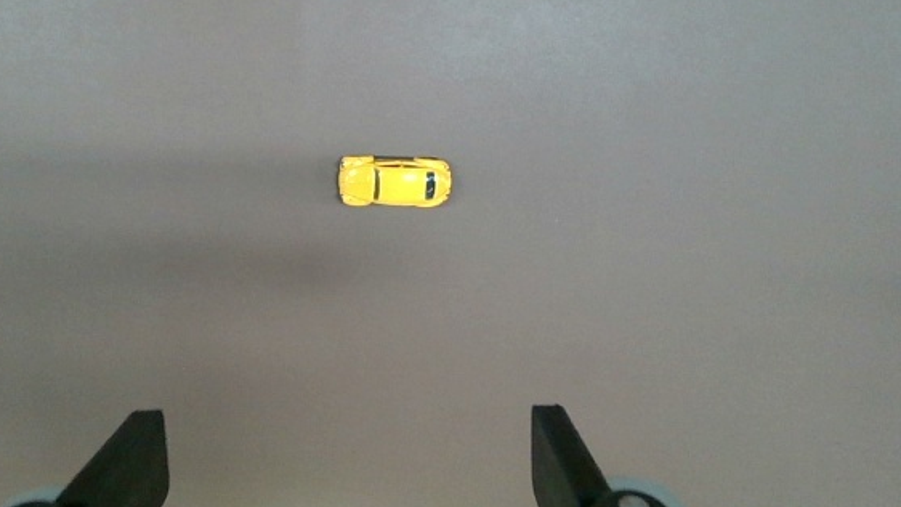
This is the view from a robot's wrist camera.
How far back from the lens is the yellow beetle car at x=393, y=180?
Somewhere near 56.9 cm.
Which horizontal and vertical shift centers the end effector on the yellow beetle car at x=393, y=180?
I'd say 1.6 cm to the right and 2.1 cm up.
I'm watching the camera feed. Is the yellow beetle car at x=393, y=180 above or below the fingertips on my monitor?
In the frame, the yellow beetle car at x=393, y=180 is above the fingertips.
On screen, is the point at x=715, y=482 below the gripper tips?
Yes.
